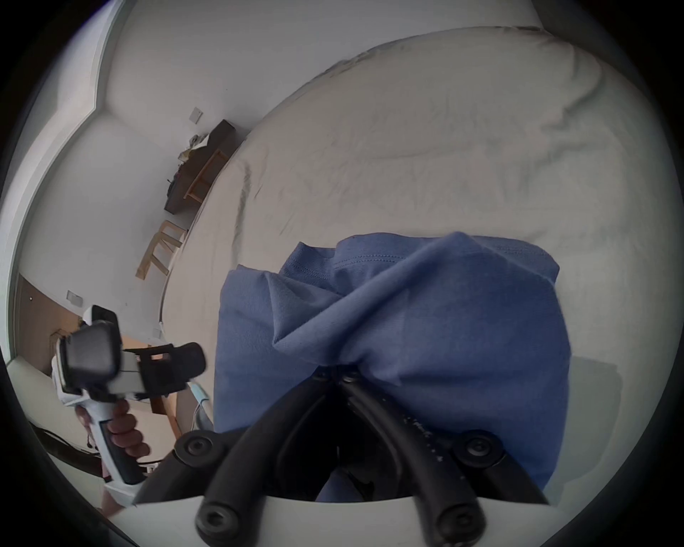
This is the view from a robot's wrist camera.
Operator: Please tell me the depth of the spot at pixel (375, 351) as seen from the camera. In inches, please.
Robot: 3.7
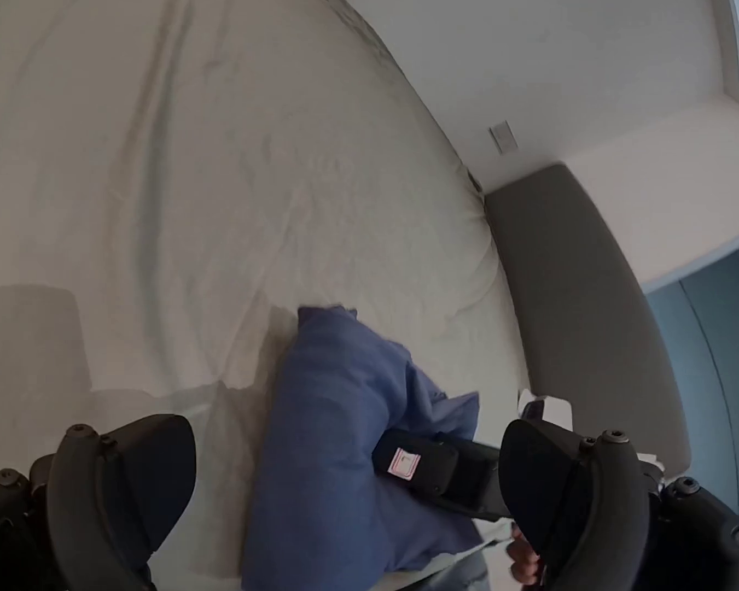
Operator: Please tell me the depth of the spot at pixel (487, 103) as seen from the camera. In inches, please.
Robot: 46.7
